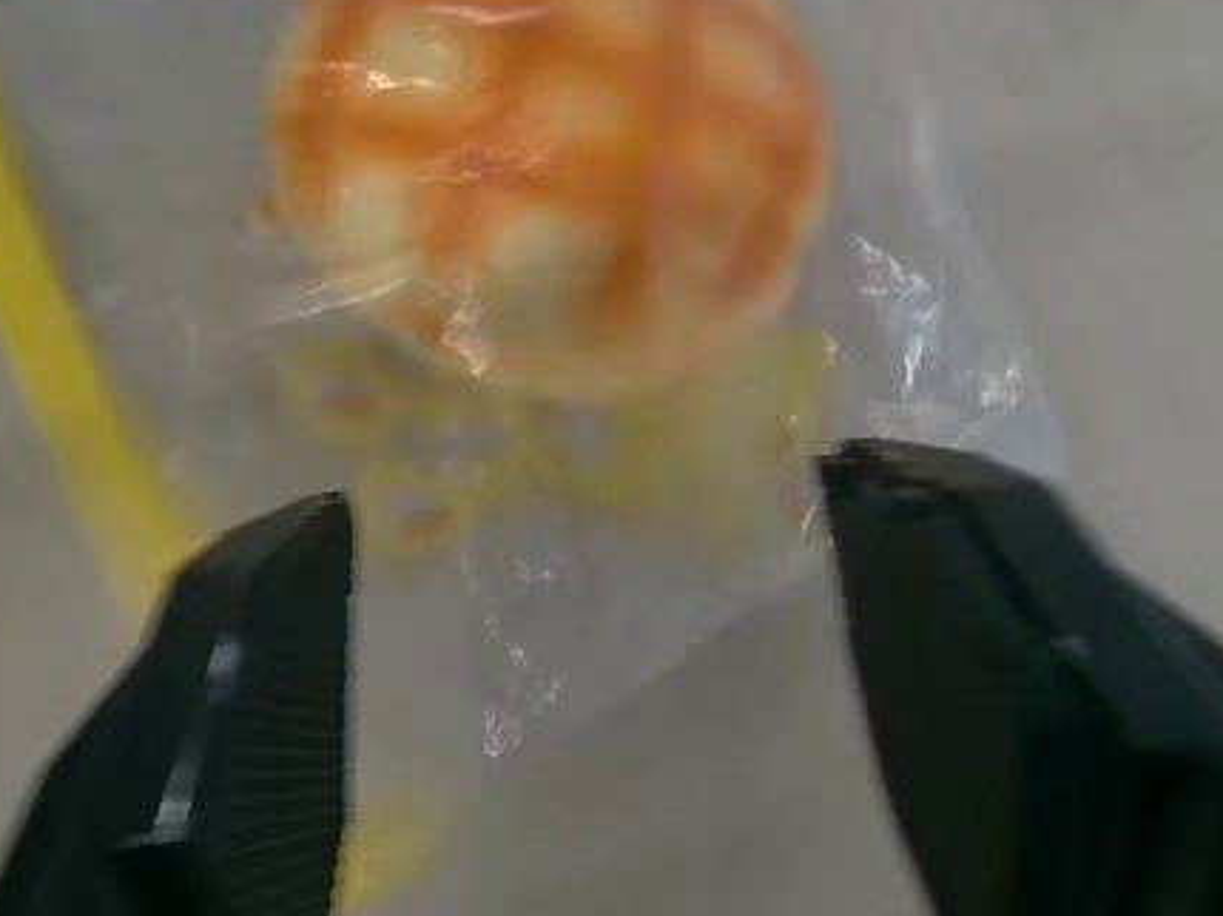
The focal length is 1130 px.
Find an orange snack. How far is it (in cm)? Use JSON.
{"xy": [550, 115], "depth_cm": 13.8}
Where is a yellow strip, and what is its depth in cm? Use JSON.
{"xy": [27, 285], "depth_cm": 15.0}
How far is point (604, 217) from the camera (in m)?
0.138
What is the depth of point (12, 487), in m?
0.138
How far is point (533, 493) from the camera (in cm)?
14.3
